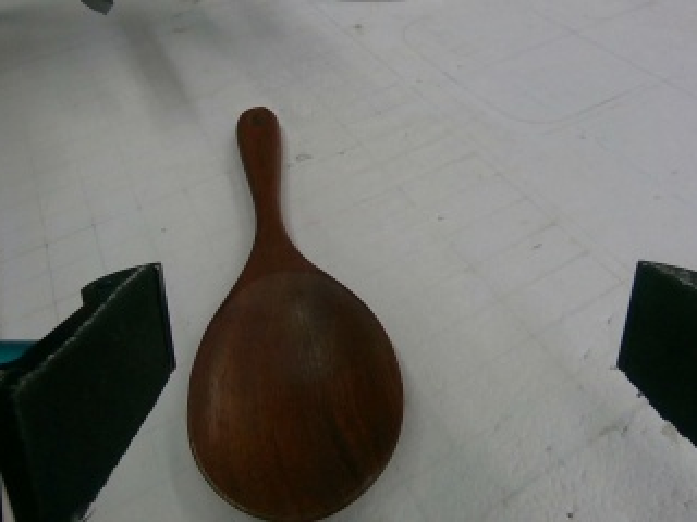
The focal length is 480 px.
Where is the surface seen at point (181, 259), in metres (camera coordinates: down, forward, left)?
(-0.001, 0.218, 0.077)

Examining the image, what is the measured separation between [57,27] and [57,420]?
0.426 metres

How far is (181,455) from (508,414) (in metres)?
0.115

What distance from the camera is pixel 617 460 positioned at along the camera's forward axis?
155 mm

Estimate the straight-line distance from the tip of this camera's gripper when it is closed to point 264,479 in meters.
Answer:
0.076

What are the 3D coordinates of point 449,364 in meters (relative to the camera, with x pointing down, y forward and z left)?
(0.039, 0.179, -0.038)

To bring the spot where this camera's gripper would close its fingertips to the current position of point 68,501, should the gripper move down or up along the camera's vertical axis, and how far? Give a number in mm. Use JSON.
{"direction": "down", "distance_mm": 25}

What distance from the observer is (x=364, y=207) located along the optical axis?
0.230 meters

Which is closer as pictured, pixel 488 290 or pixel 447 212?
pixel 488 290

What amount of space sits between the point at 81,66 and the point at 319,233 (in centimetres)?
24.5

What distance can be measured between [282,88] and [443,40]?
0.117 m

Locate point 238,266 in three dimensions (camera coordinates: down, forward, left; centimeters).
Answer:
(0.2, 21.3, 5.0)

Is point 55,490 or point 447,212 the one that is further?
point 447,212

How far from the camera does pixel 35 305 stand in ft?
0.679

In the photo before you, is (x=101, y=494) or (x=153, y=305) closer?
(x=153, y=305)

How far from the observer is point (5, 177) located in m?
0.264

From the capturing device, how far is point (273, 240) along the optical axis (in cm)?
20.1

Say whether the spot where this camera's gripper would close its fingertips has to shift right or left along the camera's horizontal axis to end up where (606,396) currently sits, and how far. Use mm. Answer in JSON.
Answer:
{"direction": "right", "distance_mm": 84}

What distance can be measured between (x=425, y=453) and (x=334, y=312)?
0.191 feet

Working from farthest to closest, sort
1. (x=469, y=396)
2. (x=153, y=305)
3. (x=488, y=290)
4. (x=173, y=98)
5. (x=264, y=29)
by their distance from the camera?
(x=264, y=29), (x=173, y=98), (x=488, y=290), (x=469, y=396), (x=153, y=305)

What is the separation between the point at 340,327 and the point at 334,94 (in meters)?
0.174

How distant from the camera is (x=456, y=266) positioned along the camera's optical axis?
20.6cm

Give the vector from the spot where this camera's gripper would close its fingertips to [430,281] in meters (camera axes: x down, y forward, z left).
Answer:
(0.002, 0.090, -0.027)

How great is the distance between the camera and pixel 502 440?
0.527ft

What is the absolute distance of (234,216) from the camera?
0.232 meters

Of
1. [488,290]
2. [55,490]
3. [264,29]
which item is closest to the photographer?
[55,490]

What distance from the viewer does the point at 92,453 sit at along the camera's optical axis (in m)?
0.067
